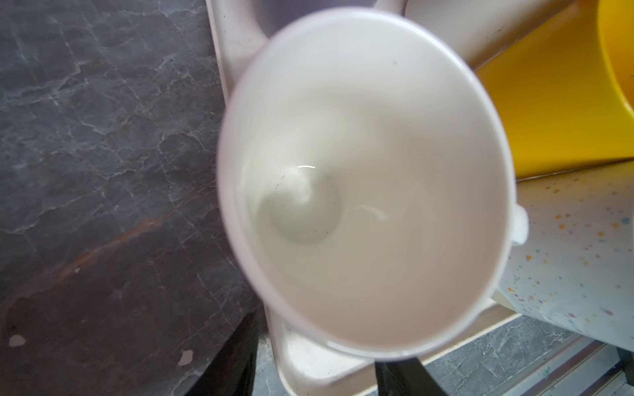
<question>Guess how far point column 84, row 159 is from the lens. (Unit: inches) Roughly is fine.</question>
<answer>~5 in</answer>
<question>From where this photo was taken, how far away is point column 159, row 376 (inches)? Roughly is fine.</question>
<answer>~5 in</answer>
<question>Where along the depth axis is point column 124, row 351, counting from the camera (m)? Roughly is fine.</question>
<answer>~0.12 m</answer>
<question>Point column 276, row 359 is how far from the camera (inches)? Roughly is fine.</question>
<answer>~5 in</answer>
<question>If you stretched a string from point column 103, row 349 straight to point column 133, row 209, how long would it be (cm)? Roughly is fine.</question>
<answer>~7 cm</answer>
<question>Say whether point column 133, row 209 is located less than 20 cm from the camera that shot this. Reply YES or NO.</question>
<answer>YES</answer>
